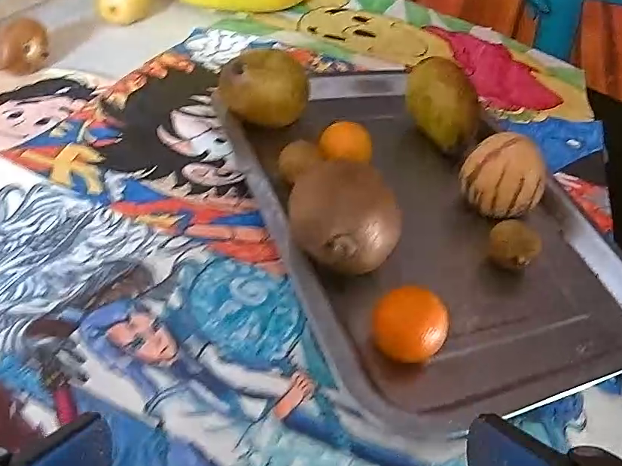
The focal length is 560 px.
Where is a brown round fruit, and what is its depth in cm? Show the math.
Position in the image: (345, 217)
Endpoints: (289, 217), (401, 217)
Size in the image = 401 - 289 = 112 px
Physical size ≈ 5.3 cm
Distance = focal length * physical size / size in the image = 560 * 5.3 / 112 = 26.5 cm
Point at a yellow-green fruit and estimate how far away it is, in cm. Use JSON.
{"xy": [441, 98], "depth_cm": 35.3}
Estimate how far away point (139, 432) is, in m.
0.198
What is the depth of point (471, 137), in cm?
36.2
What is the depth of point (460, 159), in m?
0.370
